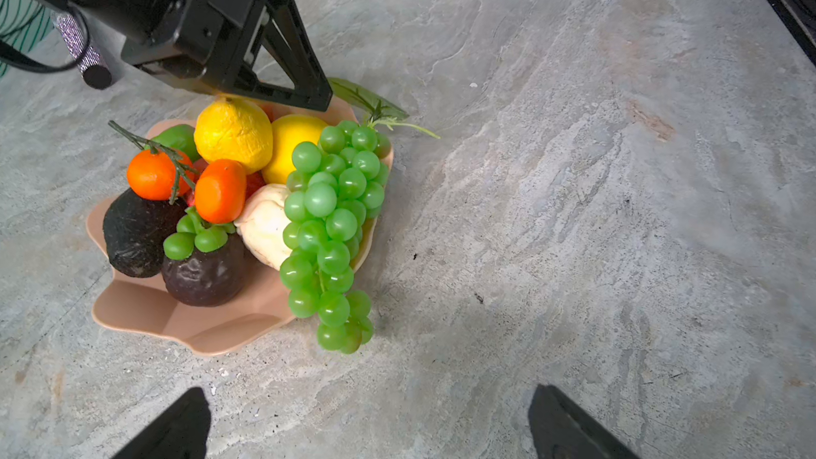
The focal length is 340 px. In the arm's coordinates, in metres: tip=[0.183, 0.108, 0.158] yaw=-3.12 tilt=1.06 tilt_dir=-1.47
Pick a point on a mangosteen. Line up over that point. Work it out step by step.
Mangosteen: at (203, 271)
Where the gripper would land: (401, 432)
Gap right in the picture ≈ -0.127 m
Gap up in the picture ≈ 0.089 m
Picture right, in the arm's axes = (cos(yaw), sin(yaw)) = (cos(-3.12), sin(-3.12)) = (-1.000, -0.022)
Picture up, in the arm's axes = (-sin(yaw), cos(yaw)) = (0.022, -1.000)
Move = gap right · picture right + gap up · picture up = -0.127 · (-1.000, -0.022) + 0.089 · (0.022, -1.000) = (0.129, -0.086) m
Goal = tip + move = (0.183, 0.108) + (0.129, -0.086) = (0.312, 0.022) m
Distance to move = √(0.129² + (-0.086)²) = 0.155 m
Lined up to begin with (within 0.02 m)? 0.155 ≥ 0.02, so no
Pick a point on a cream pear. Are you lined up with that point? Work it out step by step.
Cream pear: at (264, 224)
Where the gripper would land: (401, 432)
Gap right in the picture ≈ -0.085 m
Gap up in the picture ≈ 0.118 m
Picture right, in the arm's axes = (cos(yaw), sin(yaw)) = (cos(-3.12), sin(-3.12)) = (-1.000, -0.022)
Picture up, in the arm's axes = (-sin(yaw), cos(yaw)) = (0.022, -1.000)
Move = gap right · picture right + gap up · picture up = -0.085 · (-1.000, -0.022) + 0.118 · (0.022, -1.000) = (0.088, -0.116) m
Goal = tip + move = (0.183, 0.108) + (0.088, -0.116) = (0.271, -0.008) m
Distance to move = √(0.088² + (-0.116)²) = 0.146 m
Lined up (within 0.02 m)? 0.146 ≥ 0.02, so no
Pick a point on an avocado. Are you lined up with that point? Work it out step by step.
Avocado: at (134, 232)
Where the gripper would land: (401, 432)
Gap right in the picture ≈ -0.179 m
Gap up in the picture ≈ 0.114 m
Picture right, in the arm's axes = (cos(yaw), sin(yaw)) = (cos(-3.12), sin(-3.12)) = (-1.000, -0.022)
Picture up, in the arm's axes = (-sin(yaw), cos(yaw)) = (0.022, -1.000)
Move = gap right · picture right + gap up · picture up = -0.179 · (-1.000, -0.022) + 0.114 · (0.022, -1.000) = (0.182, -0.110) m
Goal = tip + move = (0.183, 0.108) + (0.182, -0.110) = (0.365, -0.002) m
Distance to move = √(0.182² + (-0.110)²) = 0.213 m
Lined up (within 0.02 m)? 0.213 ≥ 0.02, so no
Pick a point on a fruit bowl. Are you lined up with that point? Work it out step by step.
Fruit bowl: at (209, 332)
Where the gripper would land: (401, 432)
Gap right in the picture ≈ -0.124 m
Gap up in the picture ≈ 0.054 m
Picture right, in the arm's axes = (cos(yaw), sin(yaw)) = (cos(-3.12), sin(-3.12)) = (-1.000, -0.022)
Picture up, in the arm's axes = (-sin(yaw), cos(yaw)) = (0.022, -1.000)
Move = gap right · picture right + gap up · picture up = -0.124 · (-1.000, -0.022) + 0.054 · (0.022, -1.000) = (0.125, -0.051) m
Goal = tip + move = (0.183, 0.108) + (0.125, -0.051) = (0.308, 0.057) m
Distance to move = √(0.125² + (-0.051)²) = 0.135 m
Lined up (within 0.02 m)? 0.135 ≥ 0.02, so no
